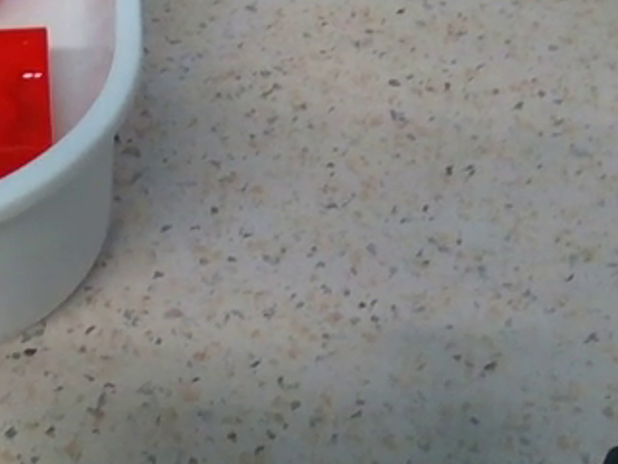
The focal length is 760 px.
How far away does the point at (39, 451) sit from the point where this was shot?
roughly 16.1 centimetres
Is the camera more than 40 centimetres away from the point at (515, 310)? True or false?
false
For this image, determine the depth of the point at (324, 335).
roughly 19.0 centimetres
The point at (258, 339) — depth?
roughly 18.7 centimetres
In this picture, how far from the camera is the point at (39, 416)?
roughly 16.5 centimetres
Between the point at (241, 6) and the point at (599, 307), which is further from where the shot was taken?
the point at (241, 6)
